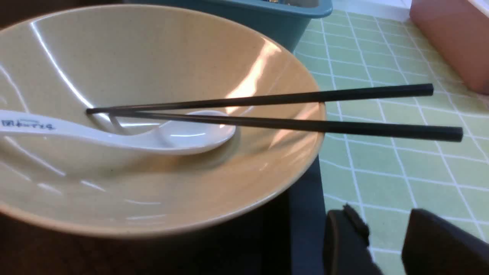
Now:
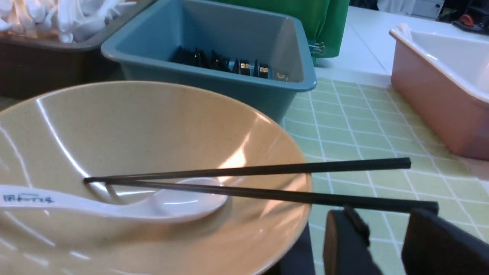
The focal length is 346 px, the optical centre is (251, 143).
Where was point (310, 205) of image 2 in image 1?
[323, 135]
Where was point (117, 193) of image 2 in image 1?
[122, 124]
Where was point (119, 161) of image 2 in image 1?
[121, 92]
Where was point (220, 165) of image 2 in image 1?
[227, 95]
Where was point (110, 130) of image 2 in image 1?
[111, 59]
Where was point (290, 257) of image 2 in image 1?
[300, 188]
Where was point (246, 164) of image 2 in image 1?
[255, 93]
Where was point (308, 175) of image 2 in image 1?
[321, 104]
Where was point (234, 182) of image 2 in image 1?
[243, 112]
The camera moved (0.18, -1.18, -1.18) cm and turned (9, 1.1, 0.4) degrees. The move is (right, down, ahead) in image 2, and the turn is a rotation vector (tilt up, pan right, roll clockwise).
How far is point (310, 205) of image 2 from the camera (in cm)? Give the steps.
Same point in image 1: (323, 135)
Lens distortion: small
With the camera's turn undone = (323, 135) rotated by (-9, -1.1, -0.4) degrees = (317, 189)
Disparity in y = 189 - 205 = -16 px
Pixels from centre = 189 - 143 = 46 px
Depth = (focal length * move down - pixels from centre * move ahead) / disparity = (346 * (-1.18) - 46 * (-1.18)) / (-16) = (-408.28 - (-54.28)) / (-16) = -354 / (-16) = 22.1 cm
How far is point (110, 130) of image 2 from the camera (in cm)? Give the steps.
Same point in image 1: (111, 59)
Lens distortion: small
With the camera's turn undone = (111, 59) rotated by (-9, -1.1, -0.4) degrees = (106, 115)
Disparity in y = 115 - 130 = -15 px
Pixels from centre = 115 - 143 = -28 px
Depth = (focal length * move down - pixels from centre * move ahead) / disparity = (346 * (-1.18) - (-28) * (-1.18)) / (-15) = (-408.28 - 33.04) / (-15) = -441.32 / (-15) = 29.4 cm
